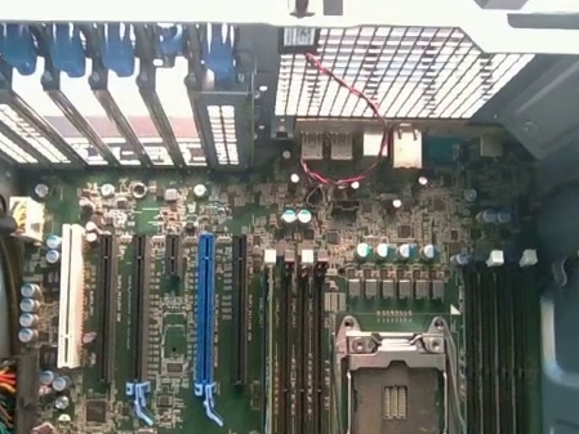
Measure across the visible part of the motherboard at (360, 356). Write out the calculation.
Actual span: about 30.6 cm
Edge pixels: (40, 374), (537, 347)
Span in pixels = sqrt((537 - 40)^2 + (374 - 347)^2) = 498 px
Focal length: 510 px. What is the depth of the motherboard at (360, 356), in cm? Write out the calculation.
Distance from the camera = focal length * actual span / span in pixels = 510 * 30.6 / 498 = 31.3 cm
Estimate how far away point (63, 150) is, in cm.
29.0
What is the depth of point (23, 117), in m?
0.24
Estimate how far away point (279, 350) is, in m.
0.31
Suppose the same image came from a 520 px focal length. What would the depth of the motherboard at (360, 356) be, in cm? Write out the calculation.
Distance from the camera = focal length * actual span / span in pixels = 520 * 30.6 / 498 = 32.0 cm
